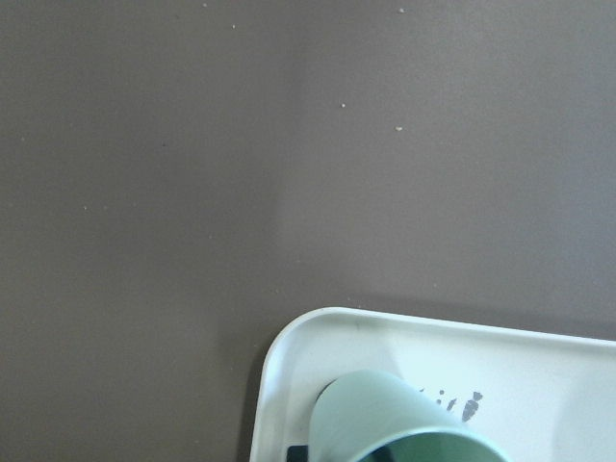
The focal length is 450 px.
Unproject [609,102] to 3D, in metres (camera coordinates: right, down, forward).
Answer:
(0.167, -0.073, 0.248)

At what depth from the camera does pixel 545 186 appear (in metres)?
0.24

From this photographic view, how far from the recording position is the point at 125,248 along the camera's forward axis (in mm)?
219

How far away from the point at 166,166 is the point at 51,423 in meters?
0.14

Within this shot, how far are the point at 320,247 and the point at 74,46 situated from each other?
6.10 inches

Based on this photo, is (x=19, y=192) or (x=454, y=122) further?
(x=454, y=122)

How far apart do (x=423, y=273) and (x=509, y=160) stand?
0.08 m

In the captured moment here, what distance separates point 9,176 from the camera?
0.699ft

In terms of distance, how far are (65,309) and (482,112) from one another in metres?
0.23

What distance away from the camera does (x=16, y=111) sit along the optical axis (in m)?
0.21

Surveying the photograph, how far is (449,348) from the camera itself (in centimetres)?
23.6

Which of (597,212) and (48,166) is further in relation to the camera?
(597,212)

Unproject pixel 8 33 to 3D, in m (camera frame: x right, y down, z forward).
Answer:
(-0.144, -0.096, 0.213)

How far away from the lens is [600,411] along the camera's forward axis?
0.24 meters

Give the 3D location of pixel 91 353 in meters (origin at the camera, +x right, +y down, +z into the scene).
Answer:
(-0.105, 0.058, 0.217)

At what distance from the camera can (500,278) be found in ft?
0.79

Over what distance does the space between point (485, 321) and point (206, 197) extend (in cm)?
16.0

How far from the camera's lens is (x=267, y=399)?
21.9 centimetres

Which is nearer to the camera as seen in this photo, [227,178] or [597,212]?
[227,178]

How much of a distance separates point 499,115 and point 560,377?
0.479 feet

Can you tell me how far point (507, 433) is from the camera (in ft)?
0.79
